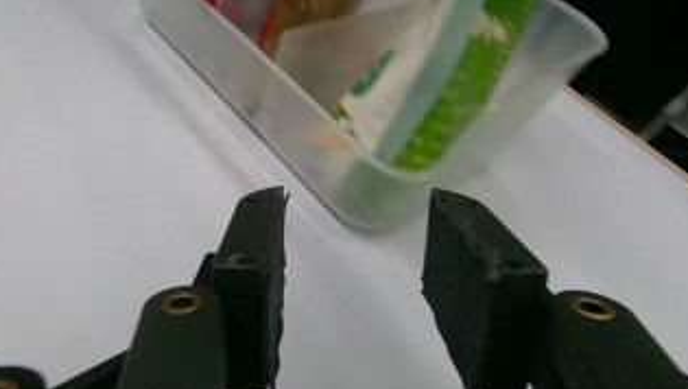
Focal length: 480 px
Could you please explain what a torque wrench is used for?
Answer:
A torque wrench is used to tighten a bolt or nut to a specific torque.
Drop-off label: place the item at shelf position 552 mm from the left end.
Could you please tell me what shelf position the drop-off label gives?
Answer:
The label gives a shelf position of 552 mm from the left end.
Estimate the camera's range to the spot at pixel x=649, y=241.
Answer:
302 mm, roughly.
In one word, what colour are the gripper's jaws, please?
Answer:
Black
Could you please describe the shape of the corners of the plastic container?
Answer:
Smoothly rounded
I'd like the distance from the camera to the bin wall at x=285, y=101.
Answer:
214 mm.
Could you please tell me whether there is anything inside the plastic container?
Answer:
Yes, there are some packaged items inside the container.
